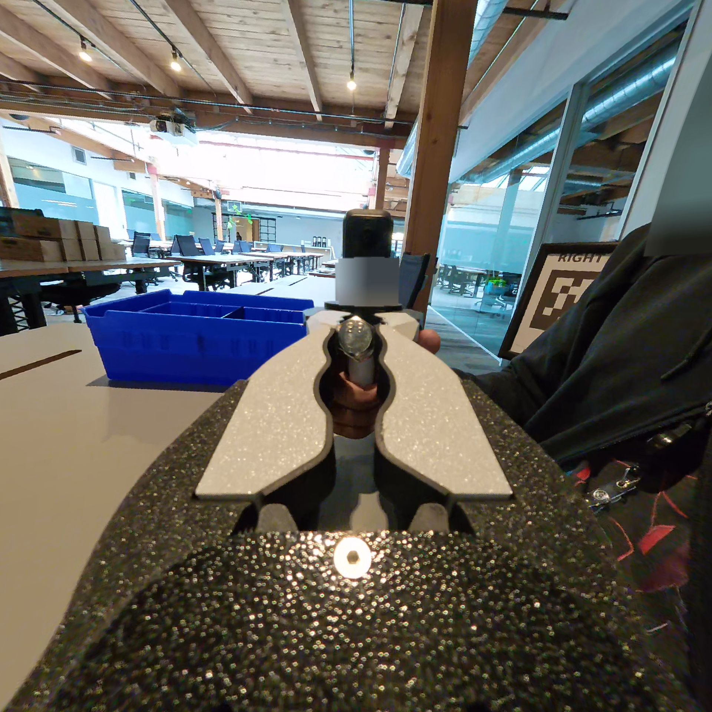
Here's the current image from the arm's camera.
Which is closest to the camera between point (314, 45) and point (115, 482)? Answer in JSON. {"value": "point (115, 482)"}
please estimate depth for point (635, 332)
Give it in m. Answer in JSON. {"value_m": 0.27}
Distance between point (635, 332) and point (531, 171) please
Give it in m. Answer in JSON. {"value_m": 4.91}
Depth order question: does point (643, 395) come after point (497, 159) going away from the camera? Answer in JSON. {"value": false}
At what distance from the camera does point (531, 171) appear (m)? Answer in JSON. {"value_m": 3.99}
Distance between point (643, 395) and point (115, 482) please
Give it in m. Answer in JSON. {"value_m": 0.44}
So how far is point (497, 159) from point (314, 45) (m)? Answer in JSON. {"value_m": 2.79}
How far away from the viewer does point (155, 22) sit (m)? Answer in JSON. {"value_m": 3.52}
